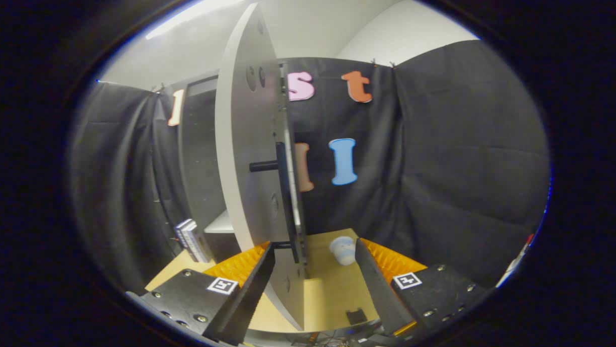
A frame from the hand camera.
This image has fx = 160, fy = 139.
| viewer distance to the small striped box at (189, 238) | 61.3 centimetres |
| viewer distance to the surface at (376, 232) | 103.0 centimetres |
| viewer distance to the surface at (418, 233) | 80.5 centimetres |
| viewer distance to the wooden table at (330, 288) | 48.8 centimetres |
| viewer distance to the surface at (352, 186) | 95.7 centimetres |
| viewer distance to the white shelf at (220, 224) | 53.9 centimetres |
